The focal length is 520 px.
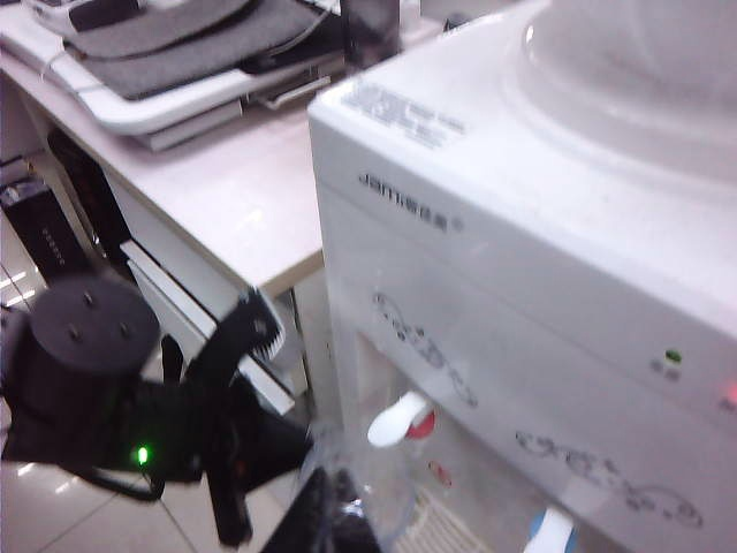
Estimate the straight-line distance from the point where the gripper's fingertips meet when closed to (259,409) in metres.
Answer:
0.290

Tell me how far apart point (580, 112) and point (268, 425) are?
0.903 feet

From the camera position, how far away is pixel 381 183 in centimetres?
25.8

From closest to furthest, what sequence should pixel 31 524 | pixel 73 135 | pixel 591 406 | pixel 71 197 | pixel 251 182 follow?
pixel 591 406 → pixel 251 182 → pixel 73 135 → pixel 31 524 → pixel 71 197

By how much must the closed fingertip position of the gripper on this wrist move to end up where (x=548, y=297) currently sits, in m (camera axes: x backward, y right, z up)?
(-0.116, 0.079, 0.028)

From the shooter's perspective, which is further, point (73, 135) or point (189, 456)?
point (73, 135)

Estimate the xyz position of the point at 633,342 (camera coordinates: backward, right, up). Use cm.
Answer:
(-19.2, 9.4, -2.5)

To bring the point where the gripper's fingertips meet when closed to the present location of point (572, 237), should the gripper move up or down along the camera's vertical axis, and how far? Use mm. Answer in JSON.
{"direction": "up", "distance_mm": 51}

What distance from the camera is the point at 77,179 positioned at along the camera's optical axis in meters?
1.350

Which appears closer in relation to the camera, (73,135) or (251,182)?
(251,182)

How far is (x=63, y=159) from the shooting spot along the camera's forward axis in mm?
1329

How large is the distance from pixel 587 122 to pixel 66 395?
276 millimetres

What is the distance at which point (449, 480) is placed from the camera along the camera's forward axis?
1.464ft

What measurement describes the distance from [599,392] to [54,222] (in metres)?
1.552

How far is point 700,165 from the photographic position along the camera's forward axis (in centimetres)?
20.8

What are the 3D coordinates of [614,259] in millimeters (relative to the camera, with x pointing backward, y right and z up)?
(-187, 85, 5)

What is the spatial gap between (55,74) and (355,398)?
2.015 feet

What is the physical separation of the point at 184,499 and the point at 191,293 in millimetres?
598

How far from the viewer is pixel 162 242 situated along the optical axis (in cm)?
67.8

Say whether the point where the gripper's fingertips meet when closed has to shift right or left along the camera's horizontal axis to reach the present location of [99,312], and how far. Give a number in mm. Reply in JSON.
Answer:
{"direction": "left", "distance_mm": 135}

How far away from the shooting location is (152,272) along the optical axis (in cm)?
77.1

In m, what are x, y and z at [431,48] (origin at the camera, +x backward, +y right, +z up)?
(-0.313, 0.033, 0.134)

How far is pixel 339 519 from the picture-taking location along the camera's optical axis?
0.083 meters

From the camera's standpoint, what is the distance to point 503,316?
23.6 centimetres

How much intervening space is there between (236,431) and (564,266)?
233 mm

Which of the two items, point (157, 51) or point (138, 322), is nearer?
point (138, 322)

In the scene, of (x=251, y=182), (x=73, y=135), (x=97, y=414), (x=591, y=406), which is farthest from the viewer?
(x=73, y=135)
